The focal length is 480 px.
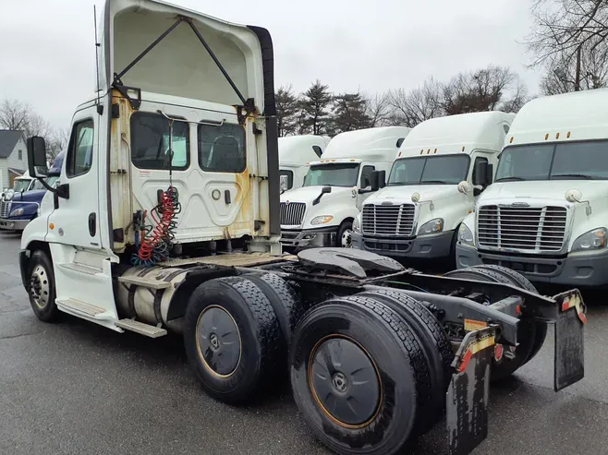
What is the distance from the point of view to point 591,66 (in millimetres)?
22290

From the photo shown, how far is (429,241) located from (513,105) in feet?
132

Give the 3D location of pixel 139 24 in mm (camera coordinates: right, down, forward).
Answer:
(-1878, -2314, 5475)

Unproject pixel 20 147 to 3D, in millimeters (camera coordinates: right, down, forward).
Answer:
(-30711, -8718, 52210)

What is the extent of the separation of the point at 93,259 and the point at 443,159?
7534 millimetres

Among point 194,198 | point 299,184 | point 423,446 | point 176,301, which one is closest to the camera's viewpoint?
point 423,446

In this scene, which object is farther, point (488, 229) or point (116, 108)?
point (488, 229)

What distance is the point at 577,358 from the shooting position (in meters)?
3.44

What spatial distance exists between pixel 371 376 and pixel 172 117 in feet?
12.2

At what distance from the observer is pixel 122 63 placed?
5505mm

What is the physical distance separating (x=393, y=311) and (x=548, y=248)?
15.7 feet

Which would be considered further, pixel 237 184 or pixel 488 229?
pixel 488 229

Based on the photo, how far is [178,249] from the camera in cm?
557

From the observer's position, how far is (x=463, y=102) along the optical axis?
43211 mm

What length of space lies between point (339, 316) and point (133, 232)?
2.90 meters

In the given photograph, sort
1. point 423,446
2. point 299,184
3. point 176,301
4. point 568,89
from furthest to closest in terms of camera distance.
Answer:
point 568,89 > point 299,184 > point 176,301 > point 423,446

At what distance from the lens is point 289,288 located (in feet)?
13.1

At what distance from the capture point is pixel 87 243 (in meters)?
5.23

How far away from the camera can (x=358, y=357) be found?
2946 millimetres

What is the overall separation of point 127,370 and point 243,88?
3684 mm

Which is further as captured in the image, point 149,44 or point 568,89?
point 568,89

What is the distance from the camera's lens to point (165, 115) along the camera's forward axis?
207 inches

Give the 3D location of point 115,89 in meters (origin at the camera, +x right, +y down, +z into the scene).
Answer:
(-1.92, -1.41, 4.89)
